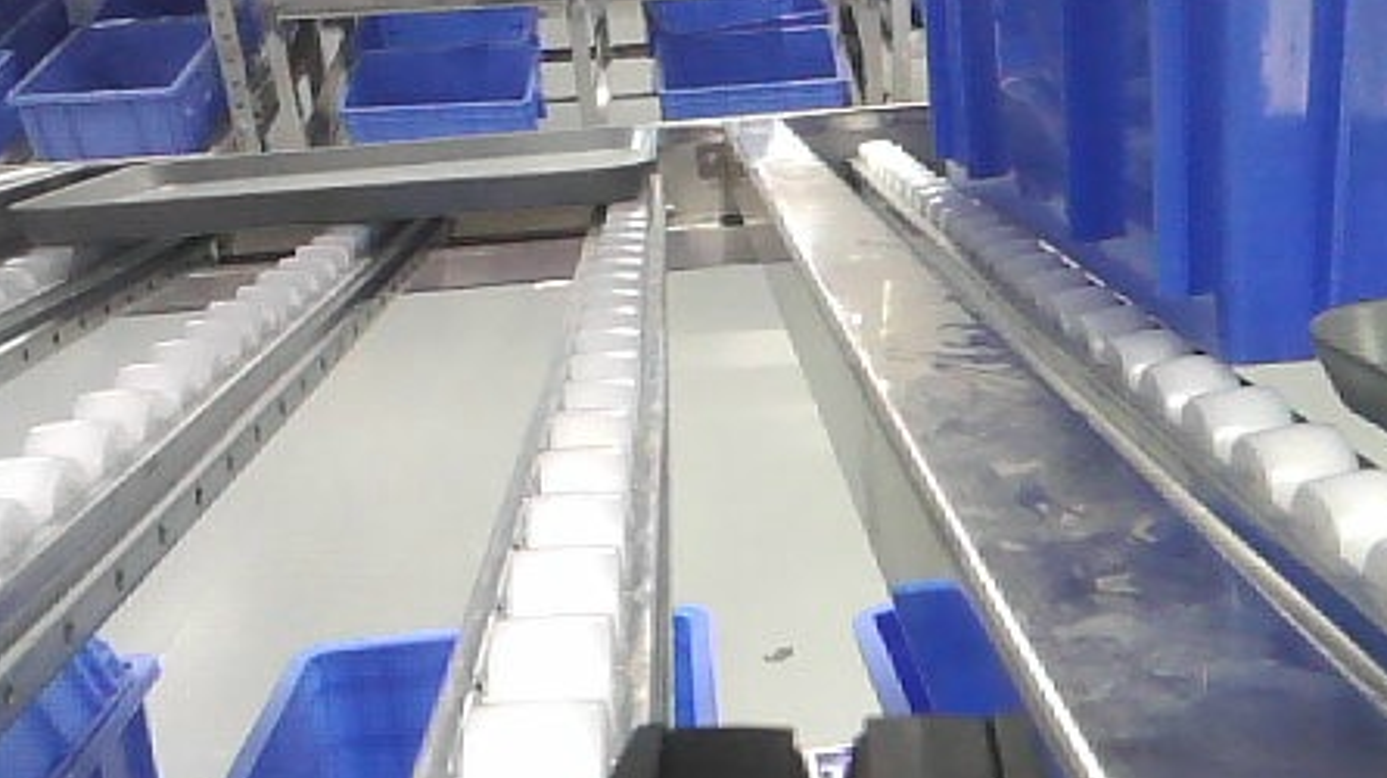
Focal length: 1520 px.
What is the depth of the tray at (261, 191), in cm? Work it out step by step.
Real span: about 34.4 cm
Edges: (13, 210), (652, 162)
Apparent span = sqrt((652 - 13)^2 + (210 - 162)^2) = 641 px
Depth = focal length * real span / apparent span = 1520 * 34.4 / 641 = 81.6 cm
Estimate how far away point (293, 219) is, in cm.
84.9
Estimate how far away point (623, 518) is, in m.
0.355
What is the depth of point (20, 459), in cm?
44.7
